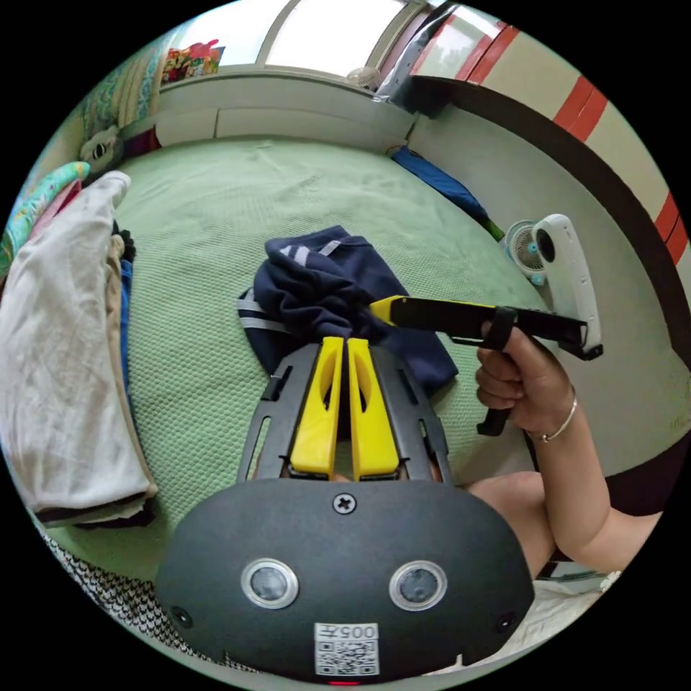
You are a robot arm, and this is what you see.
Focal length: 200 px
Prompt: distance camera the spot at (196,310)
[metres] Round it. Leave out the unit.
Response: 0.21

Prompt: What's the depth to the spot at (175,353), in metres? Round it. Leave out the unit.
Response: 0.18

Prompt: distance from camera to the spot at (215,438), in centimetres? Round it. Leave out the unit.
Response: 17

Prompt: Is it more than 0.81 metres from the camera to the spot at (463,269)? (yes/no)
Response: no

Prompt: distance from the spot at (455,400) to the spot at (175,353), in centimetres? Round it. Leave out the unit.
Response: 37

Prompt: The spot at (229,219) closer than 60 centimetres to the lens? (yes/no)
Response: yes

